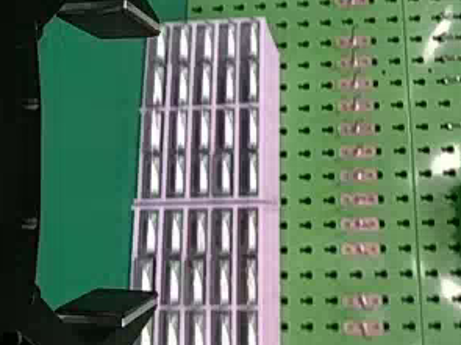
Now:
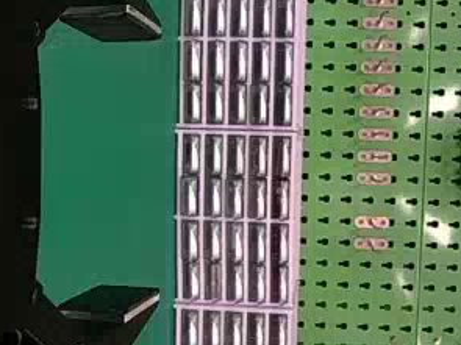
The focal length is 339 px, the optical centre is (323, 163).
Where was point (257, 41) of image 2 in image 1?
[220, 108]
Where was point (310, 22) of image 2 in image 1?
[283, 88]
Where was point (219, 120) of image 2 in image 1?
[179, 194]
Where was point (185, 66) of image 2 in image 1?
[145, 138]
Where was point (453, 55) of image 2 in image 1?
[435, 111]
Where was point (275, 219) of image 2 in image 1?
[242, 305]
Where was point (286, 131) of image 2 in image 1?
[252, 202]
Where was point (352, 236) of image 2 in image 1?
[340, 318]
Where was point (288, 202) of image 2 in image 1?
[256, 283]
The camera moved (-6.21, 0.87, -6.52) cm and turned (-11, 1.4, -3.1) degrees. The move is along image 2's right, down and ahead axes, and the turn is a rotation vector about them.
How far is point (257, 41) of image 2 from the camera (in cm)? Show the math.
Match in image 1: (220, 108)
Lens distortion: small
Corrected for the turn = (220, 108) rotated by (11, -1.4, 3.1) degrees = (210, 31)
Parallax in x = 210 - 257 = -47 px
Pixels from centre = 210 - 323 = -113 px
Depth = (focal length * move right - pixels from centre * move ahead) / parallax = (339 * (-6.21) - (-113) * (-6.52)) / (-47) = (-2105.19 - 736.76) / (-47) = -2841.95 / (-47) = 60.5 cm
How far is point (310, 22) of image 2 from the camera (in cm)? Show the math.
Match in image 1: (283, 88)
Lens distortion: small
Corrected for the turn = (283, 88) rotated by (11, -1.4, 3.1) degrees = (278, 13)
Parallax in x = 278 - 310 = -32 px
Pixels from centre = 278 - 323 = -45 px
Depth = (focal length * move right - pixels from centre * move ahead) / parallax = (339 * (-6.21) - (-45) * (-6.52)) / (-32) = (-2105.19 - 293.4) / (-32) = -2398.59 / (-32) = 75.0 cm
